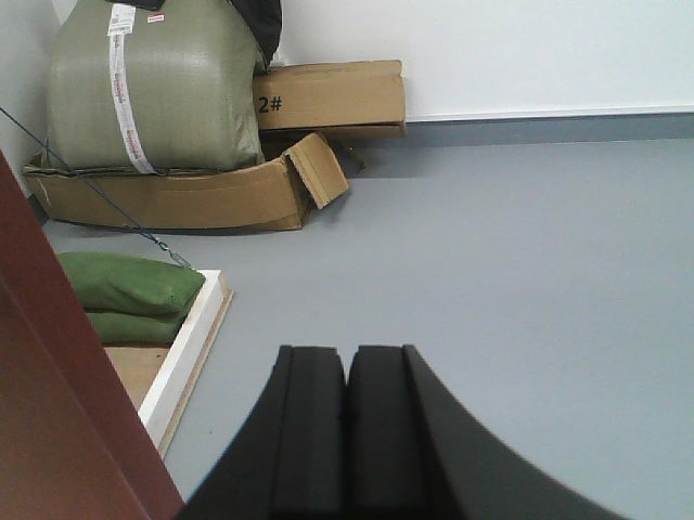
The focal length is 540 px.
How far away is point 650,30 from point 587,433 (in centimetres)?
139.8

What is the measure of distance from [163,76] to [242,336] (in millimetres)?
771

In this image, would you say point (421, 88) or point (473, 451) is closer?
point (473, 451)

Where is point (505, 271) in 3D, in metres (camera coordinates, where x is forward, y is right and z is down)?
(1.513, 0.447, 0.079)

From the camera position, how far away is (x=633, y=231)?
159.6 cm

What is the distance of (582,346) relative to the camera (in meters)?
1.28

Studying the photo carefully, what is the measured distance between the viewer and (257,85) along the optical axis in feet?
6.00

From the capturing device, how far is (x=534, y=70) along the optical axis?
192.6 cm

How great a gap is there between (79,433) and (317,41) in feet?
5.91

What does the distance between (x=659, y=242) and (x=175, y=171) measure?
1.43m

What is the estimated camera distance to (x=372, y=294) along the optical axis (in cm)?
149.2

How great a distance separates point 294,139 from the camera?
1.85 m

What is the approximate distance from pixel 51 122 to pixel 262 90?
0.65 meters

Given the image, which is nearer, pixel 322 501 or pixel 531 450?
pixel 322 501

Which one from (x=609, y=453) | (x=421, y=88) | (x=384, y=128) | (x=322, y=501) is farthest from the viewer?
(x=421, y=88)

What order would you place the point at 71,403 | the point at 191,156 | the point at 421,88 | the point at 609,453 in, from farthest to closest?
the point at 421,88, the point at 191,156, the point at 609,453, the point at 71,403

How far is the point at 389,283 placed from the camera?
4.992 ft

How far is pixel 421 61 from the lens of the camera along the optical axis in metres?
1.96

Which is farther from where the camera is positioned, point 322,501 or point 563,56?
point 563,56

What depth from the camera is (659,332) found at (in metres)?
1.29

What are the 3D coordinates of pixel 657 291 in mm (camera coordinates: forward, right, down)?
(1391, 797, 125)

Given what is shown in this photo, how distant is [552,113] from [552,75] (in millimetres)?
144

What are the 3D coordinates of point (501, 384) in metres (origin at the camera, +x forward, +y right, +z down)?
(1.213, 0.348, 0.316)
